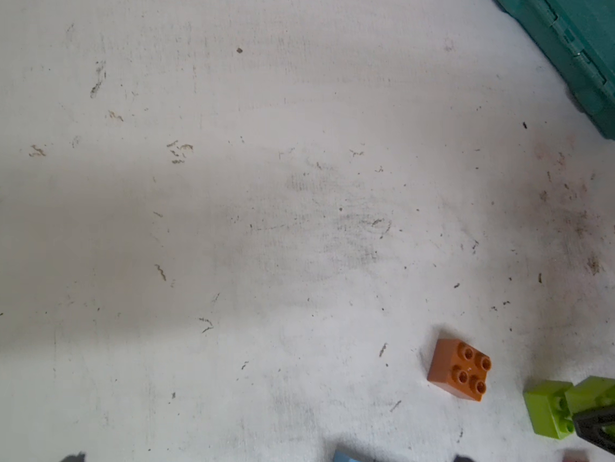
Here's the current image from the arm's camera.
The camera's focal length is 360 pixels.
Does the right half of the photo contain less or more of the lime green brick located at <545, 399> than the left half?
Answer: more
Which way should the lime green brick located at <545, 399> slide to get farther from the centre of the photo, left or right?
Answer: right
